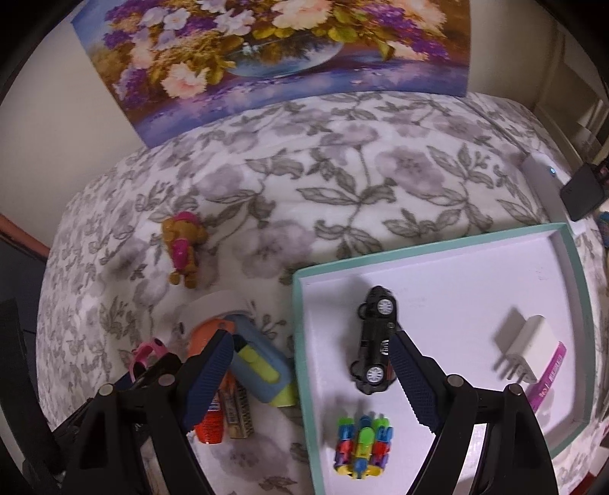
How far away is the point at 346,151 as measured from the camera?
0.232 metres

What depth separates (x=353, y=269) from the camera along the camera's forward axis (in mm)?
175

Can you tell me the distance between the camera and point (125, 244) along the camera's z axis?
0.805 ft

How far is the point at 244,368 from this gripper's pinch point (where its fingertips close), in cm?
6.5

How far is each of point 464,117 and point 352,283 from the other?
30.0cm

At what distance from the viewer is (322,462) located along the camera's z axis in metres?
0.136

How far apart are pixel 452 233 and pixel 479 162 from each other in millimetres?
114

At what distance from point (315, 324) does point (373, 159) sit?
177 mm

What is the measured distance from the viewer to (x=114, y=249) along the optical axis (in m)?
0.273

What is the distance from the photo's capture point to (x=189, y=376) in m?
0.072

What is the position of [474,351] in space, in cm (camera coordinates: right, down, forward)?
(13.4, 6.7, 14.7)

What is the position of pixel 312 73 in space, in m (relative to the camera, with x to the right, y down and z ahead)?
(0.006, -0.282, 0.252)

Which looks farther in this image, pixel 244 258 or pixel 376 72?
pixel 376 72

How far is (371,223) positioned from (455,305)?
4.01 inches

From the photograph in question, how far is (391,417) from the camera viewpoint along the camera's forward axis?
0.145 meters

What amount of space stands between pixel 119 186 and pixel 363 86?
47.5cm

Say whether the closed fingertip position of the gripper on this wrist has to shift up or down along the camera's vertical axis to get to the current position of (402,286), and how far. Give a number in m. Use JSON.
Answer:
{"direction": "up", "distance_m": 0.022}

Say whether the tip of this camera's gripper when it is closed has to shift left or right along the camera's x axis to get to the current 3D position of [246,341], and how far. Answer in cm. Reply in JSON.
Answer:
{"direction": "left", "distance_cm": 4.8}

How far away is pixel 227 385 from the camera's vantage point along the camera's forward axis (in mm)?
159

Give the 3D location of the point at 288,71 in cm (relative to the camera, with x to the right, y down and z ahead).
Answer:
(-2.9, -28.5, 24.8)

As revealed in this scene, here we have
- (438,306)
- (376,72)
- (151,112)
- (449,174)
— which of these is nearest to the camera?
(438,306)

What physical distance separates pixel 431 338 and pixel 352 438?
95 millimetres

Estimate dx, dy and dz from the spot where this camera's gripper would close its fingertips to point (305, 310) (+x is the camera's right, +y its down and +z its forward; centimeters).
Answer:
(-0.4, -0.3, 5.5)

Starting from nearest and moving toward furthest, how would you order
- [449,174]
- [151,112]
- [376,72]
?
[449,174] → [376,72] → [151,112]

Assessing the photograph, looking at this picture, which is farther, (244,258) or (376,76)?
(376,76)

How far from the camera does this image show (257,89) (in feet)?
0.900

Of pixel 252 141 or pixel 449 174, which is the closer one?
pixel 449 174
